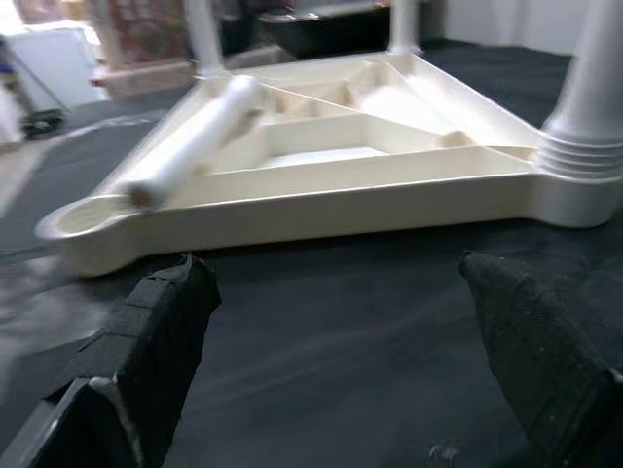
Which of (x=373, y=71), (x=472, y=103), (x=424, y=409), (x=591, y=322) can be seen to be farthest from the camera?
(x=373, y=71)

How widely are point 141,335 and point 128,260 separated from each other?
0.661ft

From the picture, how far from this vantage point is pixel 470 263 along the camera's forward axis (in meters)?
0.100

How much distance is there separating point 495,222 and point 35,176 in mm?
452

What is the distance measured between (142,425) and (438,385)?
125 mm

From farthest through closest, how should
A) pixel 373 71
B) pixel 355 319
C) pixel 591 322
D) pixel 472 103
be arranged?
1. pixel 373 71
2. pixel 472 103
3. pixel 355 319
4. pixel 591 322

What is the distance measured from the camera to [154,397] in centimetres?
7.0

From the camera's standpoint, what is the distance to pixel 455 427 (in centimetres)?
14.6

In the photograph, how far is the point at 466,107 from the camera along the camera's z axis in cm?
37.8

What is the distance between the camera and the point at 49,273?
257 millimetres

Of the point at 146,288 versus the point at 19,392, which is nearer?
the point at 146,288

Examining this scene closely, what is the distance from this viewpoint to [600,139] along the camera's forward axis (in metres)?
0.220

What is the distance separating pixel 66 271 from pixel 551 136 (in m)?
0.313

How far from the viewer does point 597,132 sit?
0.721ft

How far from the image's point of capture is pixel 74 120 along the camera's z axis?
0.622m

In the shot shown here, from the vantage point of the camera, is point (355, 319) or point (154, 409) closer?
point (154, 409)

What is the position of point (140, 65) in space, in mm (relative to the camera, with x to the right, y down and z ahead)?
(-466, -447, 1046)

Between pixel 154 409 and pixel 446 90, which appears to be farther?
pixel 446 90

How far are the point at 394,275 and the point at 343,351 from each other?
0.058 m

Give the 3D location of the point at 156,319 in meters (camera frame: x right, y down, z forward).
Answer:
(-0.029, 0.015, 0.072)

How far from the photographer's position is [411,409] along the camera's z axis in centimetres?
15.3

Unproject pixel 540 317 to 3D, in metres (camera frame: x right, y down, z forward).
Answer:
(0.041, 0.015, 0.072)

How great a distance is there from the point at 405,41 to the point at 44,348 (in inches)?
23.85
